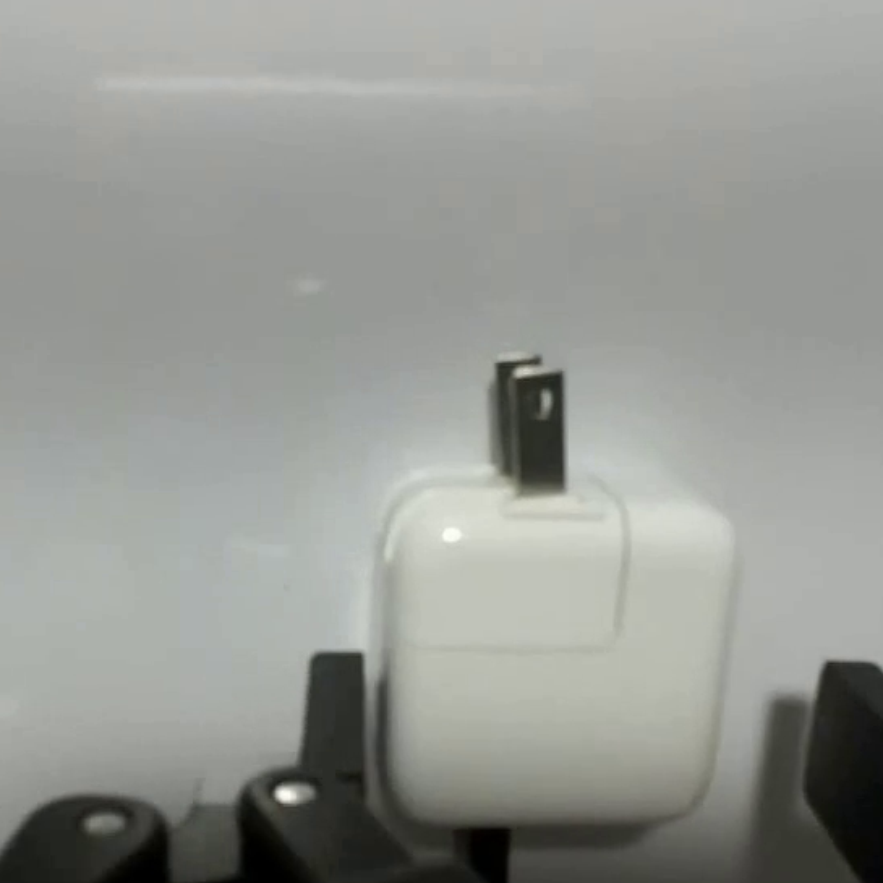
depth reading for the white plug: 0.158 metres
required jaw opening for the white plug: 0.048 metres
